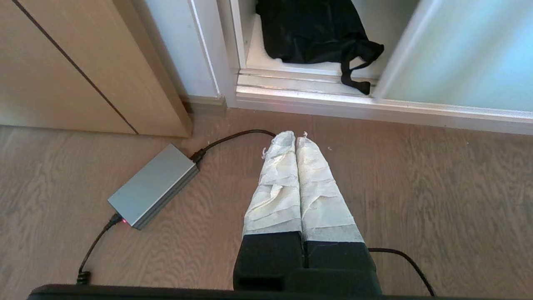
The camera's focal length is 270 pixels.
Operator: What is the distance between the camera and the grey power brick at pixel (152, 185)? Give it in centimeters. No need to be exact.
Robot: 70
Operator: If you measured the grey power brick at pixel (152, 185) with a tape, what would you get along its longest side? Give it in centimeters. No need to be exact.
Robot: 22
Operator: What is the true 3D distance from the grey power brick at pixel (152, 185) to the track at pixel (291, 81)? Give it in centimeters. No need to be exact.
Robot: 50
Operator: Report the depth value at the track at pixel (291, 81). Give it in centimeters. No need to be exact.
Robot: 82
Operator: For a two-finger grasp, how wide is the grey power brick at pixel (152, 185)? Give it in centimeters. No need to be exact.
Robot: 11
